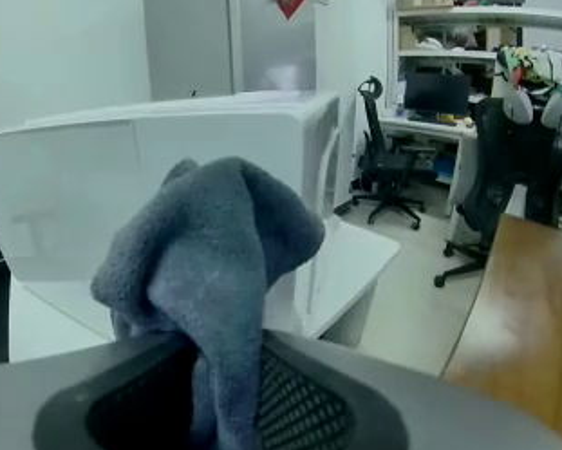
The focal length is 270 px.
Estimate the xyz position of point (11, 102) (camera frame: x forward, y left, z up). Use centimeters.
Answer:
(68.4, 104.6, 46.8)

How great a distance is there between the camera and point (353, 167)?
2.516 metres

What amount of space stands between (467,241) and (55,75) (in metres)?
2.633

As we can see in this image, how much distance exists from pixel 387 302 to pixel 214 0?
158.5 centimetres

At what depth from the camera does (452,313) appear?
137.7 cm

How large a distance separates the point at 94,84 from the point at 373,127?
182.2 centimetres

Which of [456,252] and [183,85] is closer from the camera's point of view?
[183,85]

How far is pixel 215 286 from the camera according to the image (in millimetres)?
83

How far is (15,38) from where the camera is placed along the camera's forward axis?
59.4cm

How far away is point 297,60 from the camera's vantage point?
3.128 feet

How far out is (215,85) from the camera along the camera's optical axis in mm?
817

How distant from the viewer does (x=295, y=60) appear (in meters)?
0.942

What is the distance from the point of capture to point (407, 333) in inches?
50.60

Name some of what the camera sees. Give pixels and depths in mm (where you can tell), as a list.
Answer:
- cloth [217,253]: 86 mm
- microwave [145,187]

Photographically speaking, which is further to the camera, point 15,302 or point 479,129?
point 479,129

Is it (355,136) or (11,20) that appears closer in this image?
(11,20)

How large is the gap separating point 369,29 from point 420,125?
3.335ft

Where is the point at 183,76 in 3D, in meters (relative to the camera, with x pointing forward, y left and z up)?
(0.881, 0.354, 0.555)
